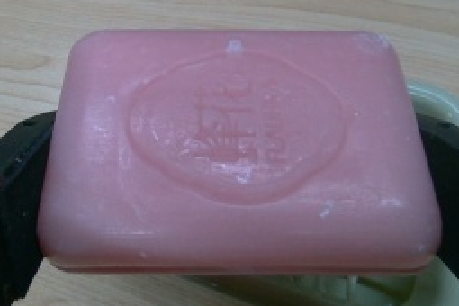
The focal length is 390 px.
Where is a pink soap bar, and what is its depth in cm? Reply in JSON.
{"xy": [240, 148], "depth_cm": 7.3}
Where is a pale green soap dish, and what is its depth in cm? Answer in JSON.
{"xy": [438, 297], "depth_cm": 11.0}
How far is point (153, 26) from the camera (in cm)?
19.4
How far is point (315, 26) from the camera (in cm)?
18.5
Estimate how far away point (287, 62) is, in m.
0.08
